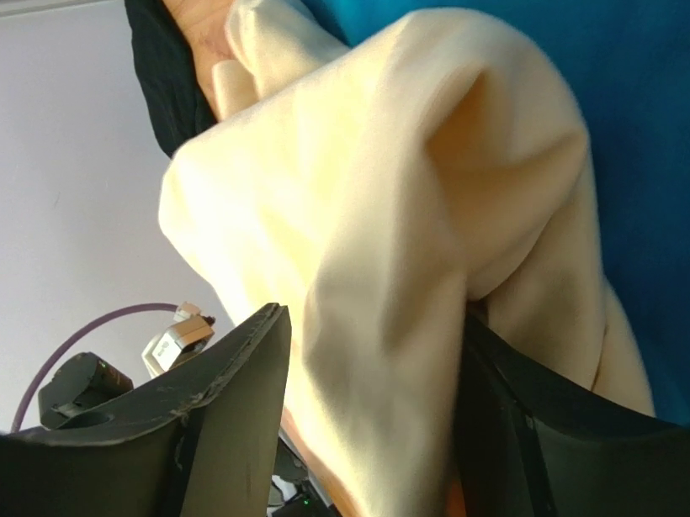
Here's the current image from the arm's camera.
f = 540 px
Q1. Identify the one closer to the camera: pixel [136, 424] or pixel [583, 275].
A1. pixel [136, 424]

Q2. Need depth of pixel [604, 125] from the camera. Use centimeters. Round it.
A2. 14 centimetres

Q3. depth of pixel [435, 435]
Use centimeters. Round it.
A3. 12 centimetres

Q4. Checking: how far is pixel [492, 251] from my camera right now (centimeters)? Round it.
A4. 12 centimetres

